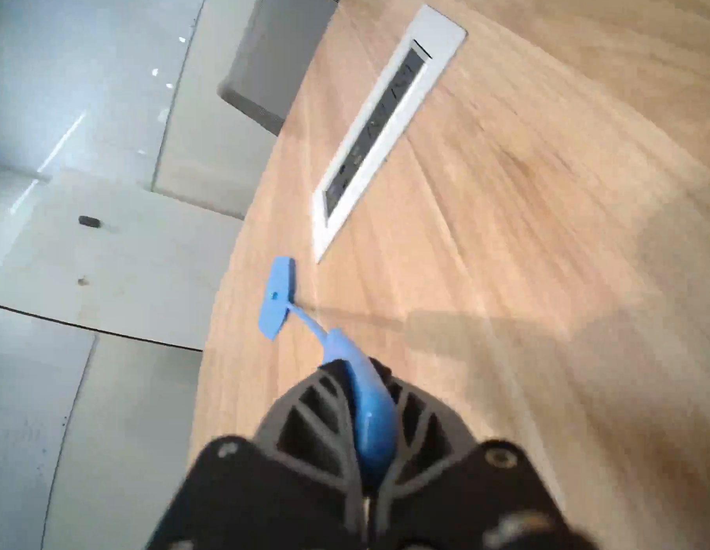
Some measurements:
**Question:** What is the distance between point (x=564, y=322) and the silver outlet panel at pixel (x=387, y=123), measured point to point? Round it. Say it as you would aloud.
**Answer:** Twenty-five centimetres.

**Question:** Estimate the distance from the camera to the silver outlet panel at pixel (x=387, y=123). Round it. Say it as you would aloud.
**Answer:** Thirty-three centimetres.

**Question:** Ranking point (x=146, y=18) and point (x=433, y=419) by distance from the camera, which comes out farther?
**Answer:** Point (x=146, y=18).

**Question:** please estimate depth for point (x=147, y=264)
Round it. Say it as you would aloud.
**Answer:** Two hundred thirty-seven centimetres.

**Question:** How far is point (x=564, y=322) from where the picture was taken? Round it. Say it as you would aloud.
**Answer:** Fourteen centimetres.

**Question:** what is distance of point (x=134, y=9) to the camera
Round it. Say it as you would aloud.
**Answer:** Two hundred two centimetres.

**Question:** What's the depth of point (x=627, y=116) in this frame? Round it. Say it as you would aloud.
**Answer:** Thirteen centimetres.

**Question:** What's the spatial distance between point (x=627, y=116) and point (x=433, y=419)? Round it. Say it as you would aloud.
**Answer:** Thirteen centimetres.

